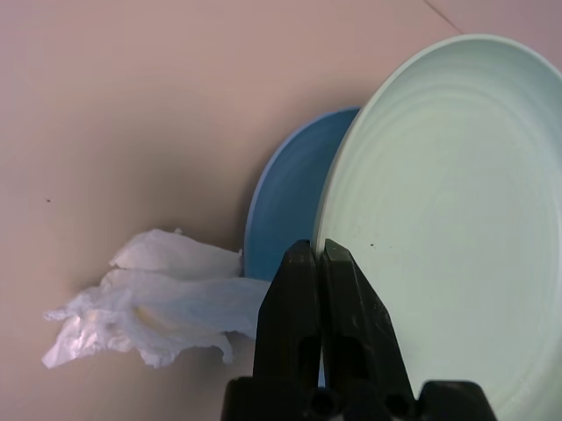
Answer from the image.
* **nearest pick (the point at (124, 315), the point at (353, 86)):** point at (124, 315)
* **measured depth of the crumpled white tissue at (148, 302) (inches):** 6
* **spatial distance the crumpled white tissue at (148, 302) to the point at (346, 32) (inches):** 9
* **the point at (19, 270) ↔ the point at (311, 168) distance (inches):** 6
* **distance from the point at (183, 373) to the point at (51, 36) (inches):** 7
